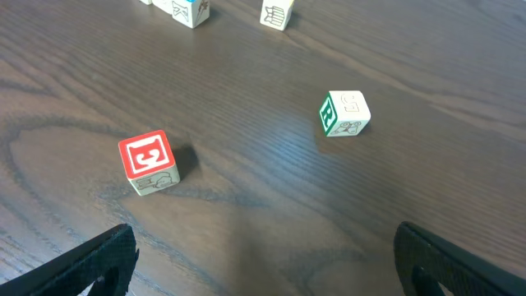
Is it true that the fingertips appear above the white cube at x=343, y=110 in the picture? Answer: No.
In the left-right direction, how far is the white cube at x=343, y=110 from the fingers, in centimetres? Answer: 6.8 cm right.
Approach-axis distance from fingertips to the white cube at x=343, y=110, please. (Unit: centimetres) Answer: ~14.0 cm.
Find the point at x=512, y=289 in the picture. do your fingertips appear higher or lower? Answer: Higher.
